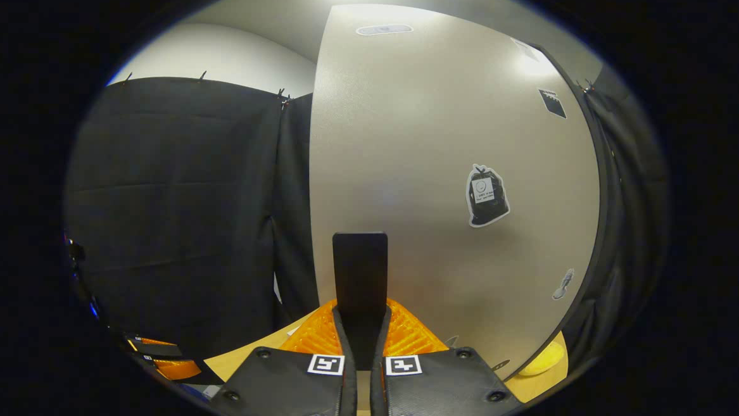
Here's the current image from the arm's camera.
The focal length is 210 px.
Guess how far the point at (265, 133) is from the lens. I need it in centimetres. 93.3 cm
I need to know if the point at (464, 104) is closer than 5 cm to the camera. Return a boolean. False
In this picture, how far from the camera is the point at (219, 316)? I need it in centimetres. 66.6 cm
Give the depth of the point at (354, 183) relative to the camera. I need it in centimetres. 13.5 cm
